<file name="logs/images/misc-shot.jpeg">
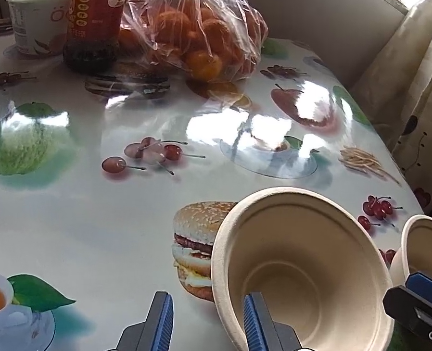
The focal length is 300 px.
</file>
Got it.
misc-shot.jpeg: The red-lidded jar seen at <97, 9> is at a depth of 24.3cm.
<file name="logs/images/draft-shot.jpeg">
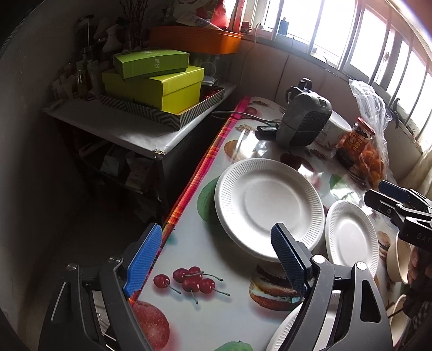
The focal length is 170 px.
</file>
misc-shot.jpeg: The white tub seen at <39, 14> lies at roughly 25.1cm from the camera.
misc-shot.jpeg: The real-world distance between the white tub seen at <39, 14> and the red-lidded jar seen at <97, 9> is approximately 7.9cm.
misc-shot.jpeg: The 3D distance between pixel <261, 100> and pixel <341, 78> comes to 43.5cm.
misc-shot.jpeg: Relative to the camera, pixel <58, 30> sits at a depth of 28.0cm.
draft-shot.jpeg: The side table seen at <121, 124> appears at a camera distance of 33.0cm.
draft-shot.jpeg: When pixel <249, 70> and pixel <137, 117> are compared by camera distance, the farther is pixel <249, 70>.
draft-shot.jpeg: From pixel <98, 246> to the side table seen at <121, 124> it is 70.5cm.
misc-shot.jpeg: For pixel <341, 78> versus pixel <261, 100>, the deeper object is pixel <341, 78>.
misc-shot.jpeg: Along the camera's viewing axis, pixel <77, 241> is 17.4cm out.
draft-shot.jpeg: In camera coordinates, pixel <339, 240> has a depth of 20.4cm.
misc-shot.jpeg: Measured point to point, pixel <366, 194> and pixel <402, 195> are 6.8cm apart.
